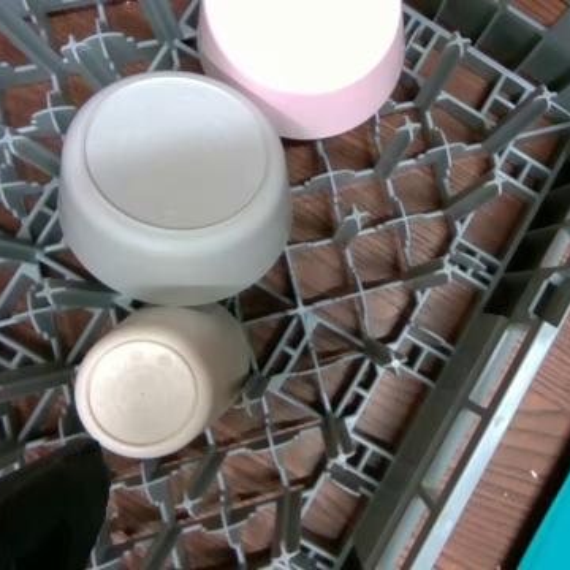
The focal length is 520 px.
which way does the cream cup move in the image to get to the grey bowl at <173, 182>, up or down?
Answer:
up
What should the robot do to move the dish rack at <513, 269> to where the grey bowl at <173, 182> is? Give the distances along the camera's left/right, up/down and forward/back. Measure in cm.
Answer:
18.2 left, then 3.6 up, then 10.0 back
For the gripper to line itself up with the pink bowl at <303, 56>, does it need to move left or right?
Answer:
left
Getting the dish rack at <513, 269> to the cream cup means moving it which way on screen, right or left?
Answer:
left
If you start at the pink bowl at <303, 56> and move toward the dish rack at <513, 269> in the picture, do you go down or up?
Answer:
down
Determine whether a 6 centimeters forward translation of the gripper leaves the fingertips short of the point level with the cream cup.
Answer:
Yes
